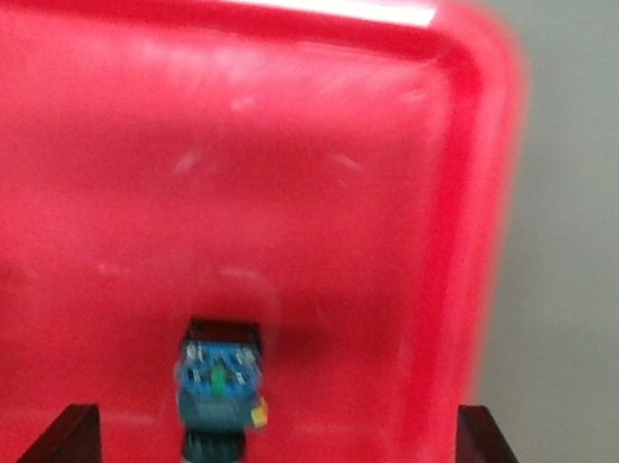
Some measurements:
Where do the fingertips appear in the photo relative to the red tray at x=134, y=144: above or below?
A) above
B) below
B)
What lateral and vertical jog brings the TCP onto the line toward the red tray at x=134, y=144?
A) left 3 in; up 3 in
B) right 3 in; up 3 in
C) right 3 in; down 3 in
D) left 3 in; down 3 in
A)
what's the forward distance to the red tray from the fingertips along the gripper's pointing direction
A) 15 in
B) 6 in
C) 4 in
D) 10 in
C)
